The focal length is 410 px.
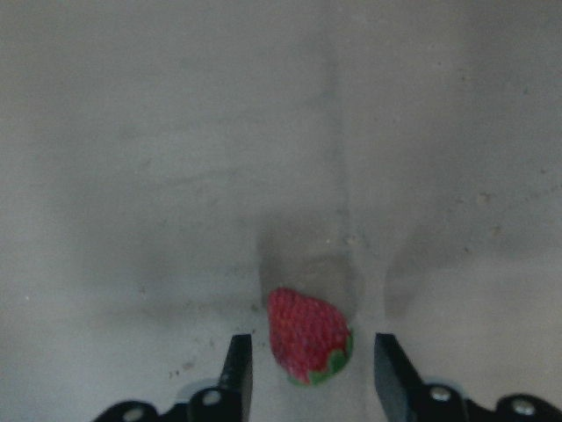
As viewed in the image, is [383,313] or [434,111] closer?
[434,111]

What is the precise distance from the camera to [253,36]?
14.0 cm

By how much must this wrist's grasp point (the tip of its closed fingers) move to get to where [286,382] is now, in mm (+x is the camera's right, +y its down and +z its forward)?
(-10, 17, 18)

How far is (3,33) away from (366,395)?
0.201m

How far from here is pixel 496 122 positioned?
144 mm

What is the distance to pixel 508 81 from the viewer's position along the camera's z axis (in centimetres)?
14.0

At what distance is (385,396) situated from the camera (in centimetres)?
13.9

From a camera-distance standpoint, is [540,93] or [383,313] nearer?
[540,93]

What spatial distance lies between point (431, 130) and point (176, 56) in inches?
3.71

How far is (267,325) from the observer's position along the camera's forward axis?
171 millimetres

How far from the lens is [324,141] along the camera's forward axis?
149mm

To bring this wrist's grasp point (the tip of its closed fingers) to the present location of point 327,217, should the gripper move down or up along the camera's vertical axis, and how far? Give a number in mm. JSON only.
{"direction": "up", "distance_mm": 56}

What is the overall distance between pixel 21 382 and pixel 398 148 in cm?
19.5

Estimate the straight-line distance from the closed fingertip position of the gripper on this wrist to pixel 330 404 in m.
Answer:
0.035

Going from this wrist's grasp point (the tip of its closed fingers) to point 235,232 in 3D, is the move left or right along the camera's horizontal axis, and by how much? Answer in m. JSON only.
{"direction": "left", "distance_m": 0.030}

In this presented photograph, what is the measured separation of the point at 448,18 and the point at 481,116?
0.035 m

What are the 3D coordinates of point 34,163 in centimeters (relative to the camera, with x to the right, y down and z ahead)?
(-9.6, -1.9, 15.7)

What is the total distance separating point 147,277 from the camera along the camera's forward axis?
0.168 m

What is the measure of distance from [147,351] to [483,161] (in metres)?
0.156

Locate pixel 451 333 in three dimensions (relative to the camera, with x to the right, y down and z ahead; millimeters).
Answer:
(70, 50, 168)

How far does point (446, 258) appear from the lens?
0.159 meters

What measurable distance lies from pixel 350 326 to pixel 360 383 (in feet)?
0.093

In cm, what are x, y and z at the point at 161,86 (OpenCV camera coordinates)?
(-4.3, -4.5, 14.6)

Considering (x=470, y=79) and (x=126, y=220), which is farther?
(x=126, y=220)

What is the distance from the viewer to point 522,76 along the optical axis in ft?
0.456
